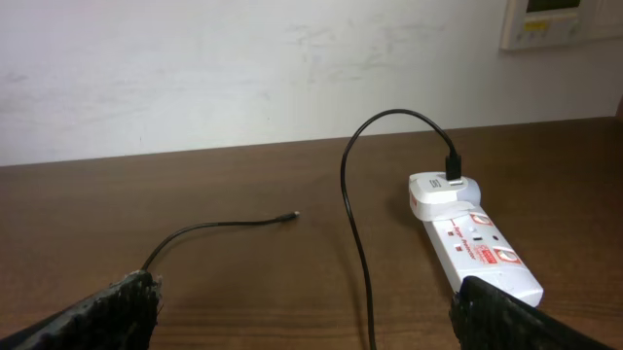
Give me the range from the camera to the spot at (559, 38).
Around 51.9 centimetres.

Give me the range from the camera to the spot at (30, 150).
Around 64.8 centimetres.

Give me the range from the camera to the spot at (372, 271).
Around 32.2 centimetres.

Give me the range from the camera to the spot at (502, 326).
Around 7.3 centimetres.

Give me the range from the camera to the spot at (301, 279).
Around 32.2 centimetres.

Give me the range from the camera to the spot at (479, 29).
Around 52.6 centimetres.

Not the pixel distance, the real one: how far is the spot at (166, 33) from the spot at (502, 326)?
Around 61.2 centimetres.

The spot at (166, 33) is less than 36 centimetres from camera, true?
No.

